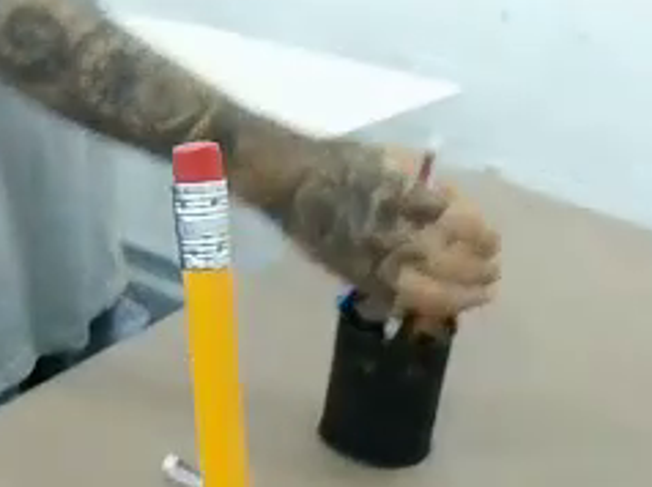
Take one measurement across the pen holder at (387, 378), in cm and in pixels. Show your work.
Actual size ≈ 7.5 cm
Edge pixels: (329, 376), (439, 398)
Apparent size = √((439 - 329)² + (398 - 376)²) = 112 px
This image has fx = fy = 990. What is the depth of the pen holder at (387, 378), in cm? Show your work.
Distance from the camera = focal length · actual size / apparent size = 990 · 7.5 / 112 = 66.3 cm
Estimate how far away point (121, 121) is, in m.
0.597
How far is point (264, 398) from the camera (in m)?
0.718
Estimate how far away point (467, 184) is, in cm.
115.8
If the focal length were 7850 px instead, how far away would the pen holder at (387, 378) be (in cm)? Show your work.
Distance from the camera = focal length · actual size / apparent size = 7850 · 7.5 / 112 = 525.7 cm
